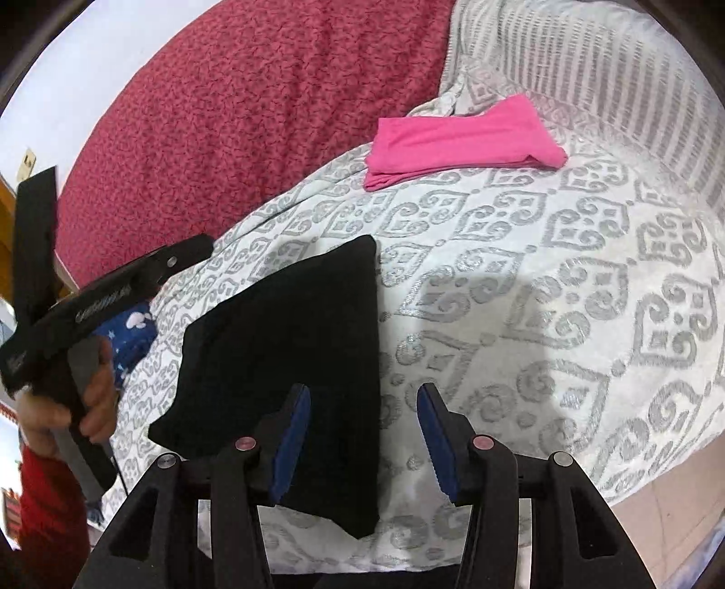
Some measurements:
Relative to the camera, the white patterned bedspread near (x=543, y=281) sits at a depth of 18 cm.
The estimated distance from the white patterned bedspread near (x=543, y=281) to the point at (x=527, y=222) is 8 cm.
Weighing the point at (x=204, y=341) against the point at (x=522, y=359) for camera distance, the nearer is the point at (x=522, y=359).
